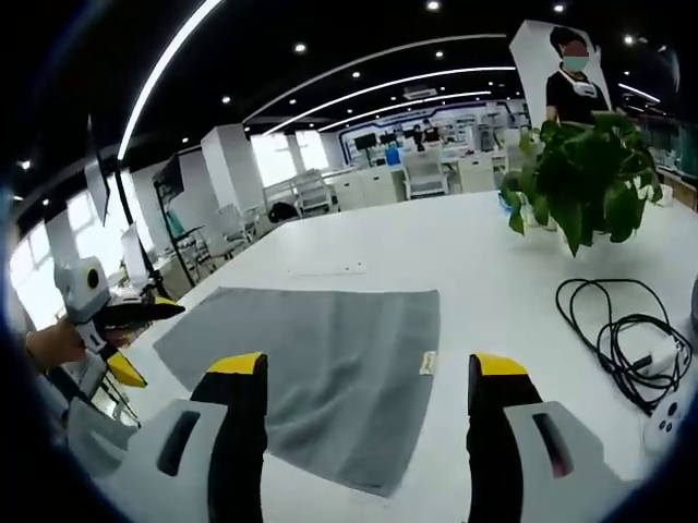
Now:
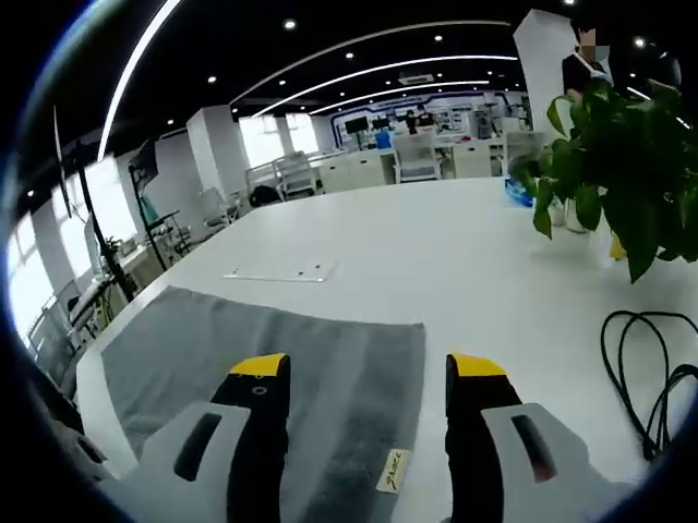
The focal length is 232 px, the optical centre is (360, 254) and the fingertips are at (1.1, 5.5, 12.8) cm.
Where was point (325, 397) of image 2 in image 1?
[376, 345]
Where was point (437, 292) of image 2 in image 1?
[445, 274]
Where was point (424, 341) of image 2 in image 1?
[439, 303]
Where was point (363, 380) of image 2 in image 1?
[401, 331]
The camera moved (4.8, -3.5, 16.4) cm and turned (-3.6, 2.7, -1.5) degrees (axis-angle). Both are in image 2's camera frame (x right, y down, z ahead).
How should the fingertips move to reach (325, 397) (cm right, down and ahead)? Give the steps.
Match in image 1: (376, 345)
Lens distortion: too large to triangulate
Depth ≈ 19.0 cm
Right of the camera ≈ -3.4 cm
Down from the camera ≈ 13.8 cm
From the fingertips = (right, down, depth) - fingertips = (-3.4, 13.8, 19.0) - (1.1, 5.5, 12.8) = (-4.5, 8.3, 6.2) cm
Would closing now pinch that exact spot? no
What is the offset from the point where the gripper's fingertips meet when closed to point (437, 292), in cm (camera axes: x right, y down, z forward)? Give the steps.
Match in image 1: (445, 274)
Lens distortion: small
Corrected for the turn = (445, 274) rotated by (3.6, -2.7, 1.5) degrees = (432, 261)
Disparity in y = 261 - 292 = -31 px
Pixels from centre = 261 - 254 = 7 px
Depth = (focal length × move down - pixels from centre × move ahead) / disparity = (232 × (-3.5) - 7 × 16.4) / (-31) = (-812 - 114.8) / (-31) = -926.8 / (-31) = 29.9 cm
Right of the camera ≈ 10.4 cm
Down from the camera ≈ 5.2 cm
From the fingertips = (right, down, depth) - fingertips = (10.4, 5.2, 29.9) - (1.1, 5.5, 12.8) = (9.3, -0.3, 17.1) cm
Would closing now pinch that exact spot? no
